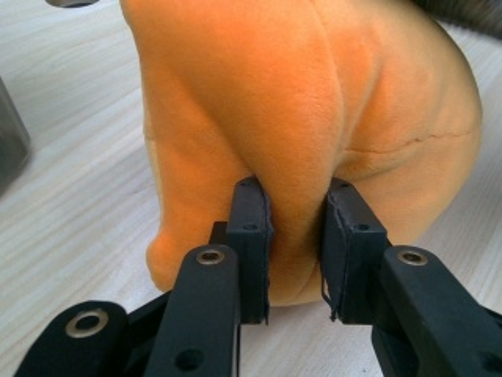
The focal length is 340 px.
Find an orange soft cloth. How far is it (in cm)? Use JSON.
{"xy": [303, 91], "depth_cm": 8.0}
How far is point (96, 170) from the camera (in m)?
0.185
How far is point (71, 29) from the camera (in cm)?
27.0
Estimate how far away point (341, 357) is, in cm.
13.7
